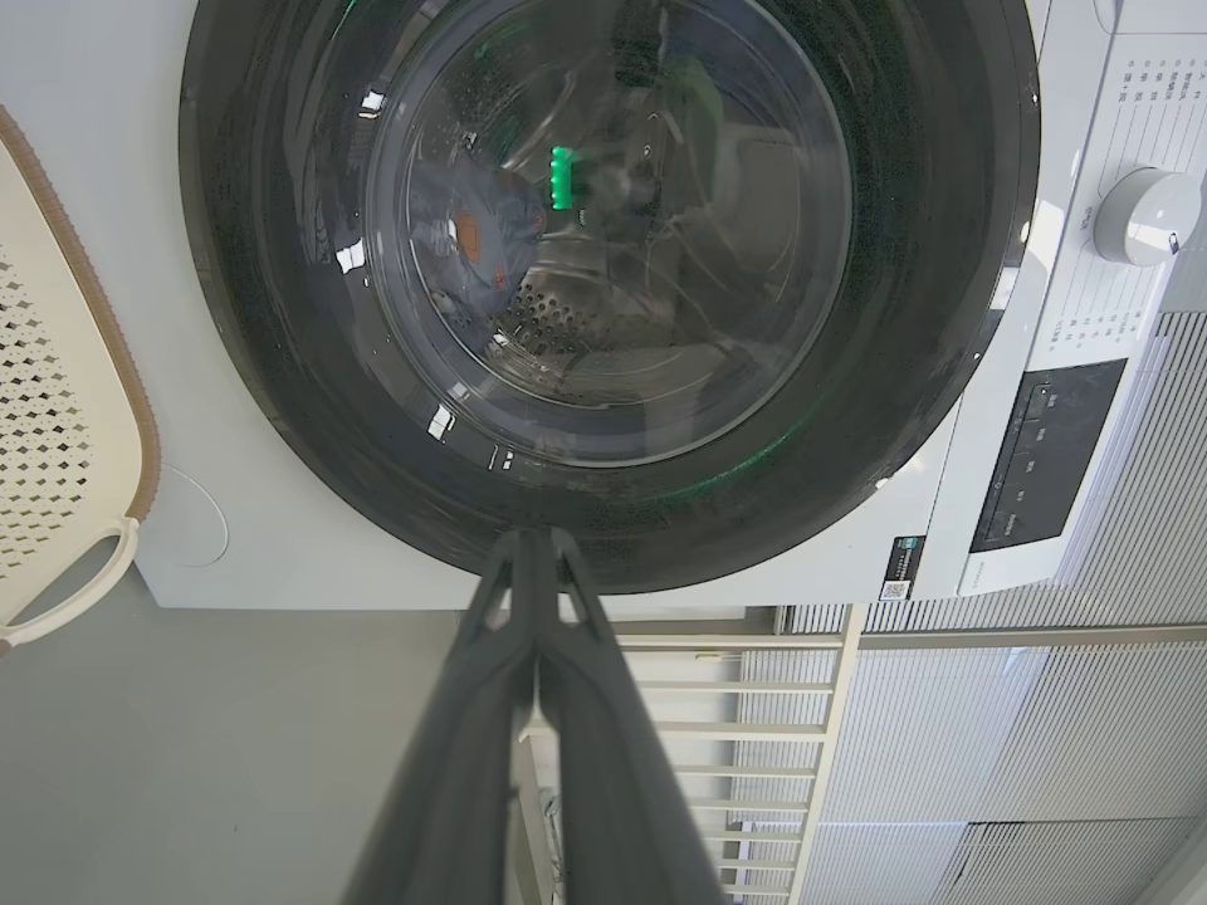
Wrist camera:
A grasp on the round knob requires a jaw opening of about 5.1 cm.
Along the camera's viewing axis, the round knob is 30.7 cm out.
